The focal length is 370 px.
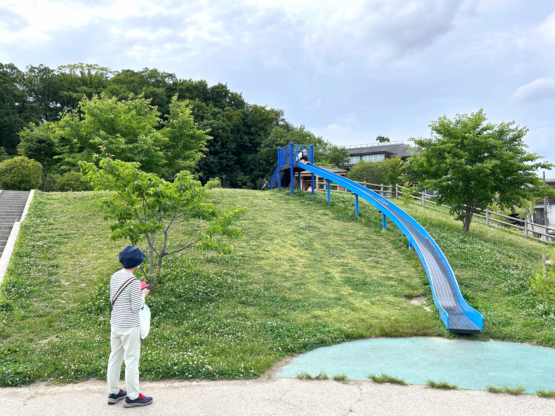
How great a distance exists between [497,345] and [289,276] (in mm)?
5489

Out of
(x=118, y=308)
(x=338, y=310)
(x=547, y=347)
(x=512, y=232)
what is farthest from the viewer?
(x=512, y=232)

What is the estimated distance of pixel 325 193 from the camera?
2380cm

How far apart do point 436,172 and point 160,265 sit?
13.5 meters

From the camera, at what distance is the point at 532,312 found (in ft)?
29.9

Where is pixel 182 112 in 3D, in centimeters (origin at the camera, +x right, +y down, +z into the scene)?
(-545, -545, 2125)

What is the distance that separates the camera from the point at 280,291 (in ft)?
32.4

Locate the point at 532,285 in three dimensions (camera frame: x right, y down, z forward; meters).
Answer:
(7.15, 2.16, 10.45)

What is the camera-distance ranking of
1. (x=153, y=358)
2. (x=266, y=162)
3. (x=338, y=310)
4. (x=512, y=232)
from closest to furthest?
1. (x=153, y=358)
2. (x=338, y=310)
3. (x=512, y=232)
4. (x=266, y=162)

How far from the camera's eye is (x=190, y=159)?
71.6ft

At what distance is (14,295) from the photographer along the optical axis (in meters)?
8.77

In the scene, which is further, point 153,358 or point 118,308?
point 153,358

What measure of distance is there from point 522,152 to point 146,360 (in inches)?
712

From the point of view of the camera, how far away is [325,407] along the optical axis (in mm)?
4707

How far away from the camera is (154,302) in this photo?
333 inches

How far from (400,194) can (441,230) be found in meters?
15.1

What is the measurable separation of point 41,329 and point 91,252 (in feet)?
16.0

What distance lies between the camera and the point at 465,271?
486 inches

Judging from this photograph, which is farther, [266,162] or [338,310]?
[266,162]

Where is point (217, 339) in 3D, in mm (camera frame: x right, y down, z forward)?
(-1135, 2474, 7020)

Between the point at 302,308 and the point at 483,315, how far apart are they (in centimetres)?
426

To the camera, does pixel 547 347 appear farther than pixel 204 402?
Yes

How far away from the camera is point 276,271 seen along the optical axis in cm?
1141
